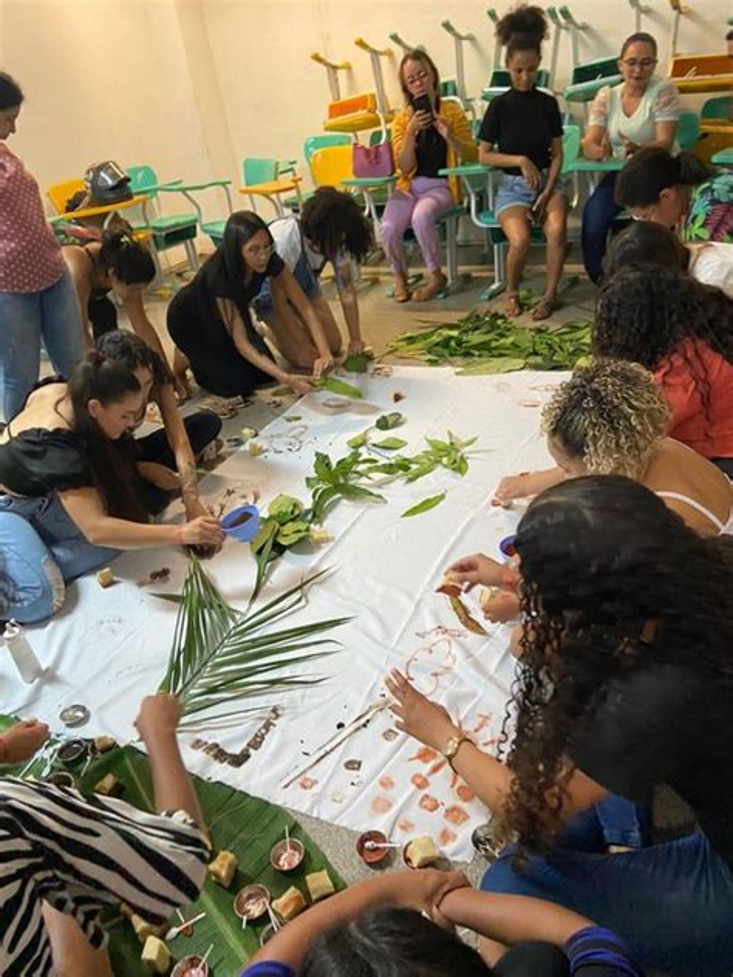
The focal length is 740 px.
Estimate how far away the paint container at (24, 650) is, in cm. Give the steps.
Edges: (6, 622), (36, 681)
Physical size ≈ 17.9 cm
Size in pixels = √((36 − 6)² + (681 − 622)²) = 66 px
Distance from the camera = focal length × physical size / size in pixels = 740 × 17.9 / 66 = 200.7 cm
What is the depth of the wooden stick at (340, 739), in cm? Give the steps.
Edges: (281, 787), (385, 701)
Physical size ≈ 32.1 cm
Size in pixels = √((385 − 281)² + (787 − 701)²) = 135 px
Distance from the camera = focal length × physical size / size in pixels = 740 × 32.1 / 135 = 176.0 cm
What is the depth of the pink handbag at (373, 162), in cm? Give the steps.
Edges: (352, 159), (393, 159)
Physical size ≈ 25.1 cm
Size in pixels = 393 − 352 = 41 px
Distance from the camera = focal length × physical size / size in pixels = 740 × 25.1 / 41 = 453.0 cm
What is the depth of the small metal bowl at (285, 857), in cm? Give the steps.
Edges: (287, 837), (287, 873)
Physical size ≈ 7.3 cm
Size in pixels = 873 − 837 = 36 px
Distance from the camera = focal length × physical size / size in pixels = 740 × 7.3 / 36 = 150.1 cm
